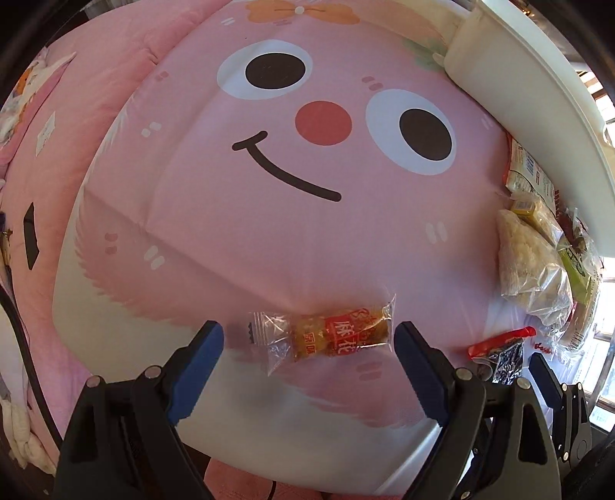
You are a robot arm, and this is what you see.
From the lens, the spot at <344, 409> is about 4.9 in away.
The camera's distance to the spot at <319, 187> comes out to 4.9 in.
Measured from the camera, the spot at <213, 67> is 4.8 in away.
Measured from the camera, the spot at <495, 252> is 5.1 in away.
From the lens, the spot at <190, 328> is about 4.8 in away.
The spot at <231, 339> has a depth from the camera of 4.8 in.
